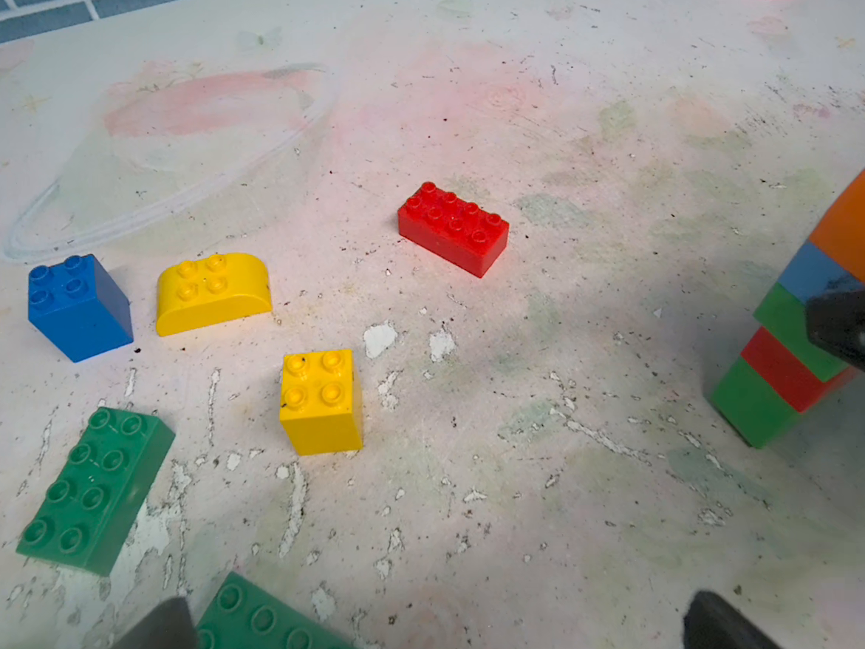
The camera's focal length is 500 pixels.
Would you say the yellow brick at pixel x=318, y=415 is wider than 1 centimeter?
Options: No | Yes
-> Yes
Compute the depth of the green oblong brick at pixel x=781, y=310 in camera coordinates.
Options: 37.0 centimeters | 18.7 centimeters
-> 18.7 centimeters
